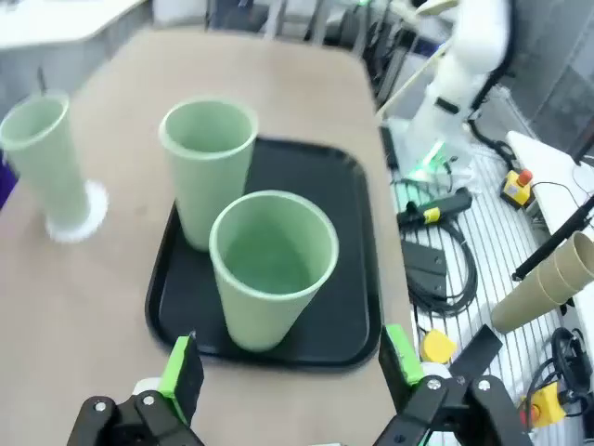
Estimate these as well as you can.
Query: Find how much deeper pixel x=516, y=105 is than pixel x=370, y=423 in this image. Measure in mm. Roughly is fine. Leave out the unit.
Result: 1953
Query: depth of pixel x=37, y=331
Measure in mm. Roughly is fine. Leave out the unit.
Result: 283
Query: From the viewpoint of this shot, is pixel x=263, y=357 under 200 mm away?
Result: No.
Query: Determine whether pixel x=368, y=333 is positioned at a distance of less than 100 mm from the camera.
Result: No.
